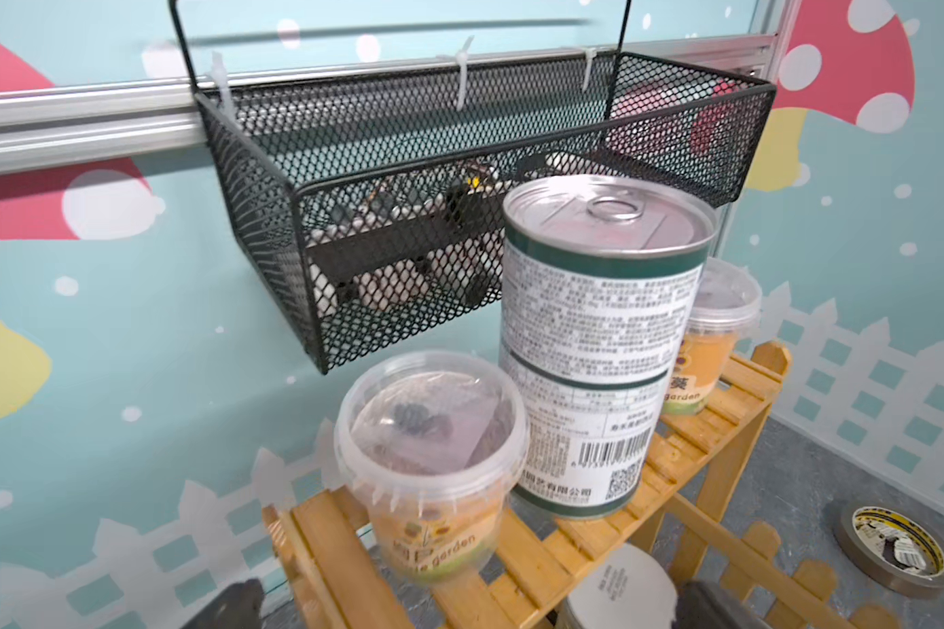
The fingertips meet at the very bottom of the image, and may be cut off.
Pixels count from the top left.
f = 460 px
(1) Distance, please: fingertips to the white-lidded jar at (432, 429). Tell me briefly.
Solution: Looks like 6.9 cm.
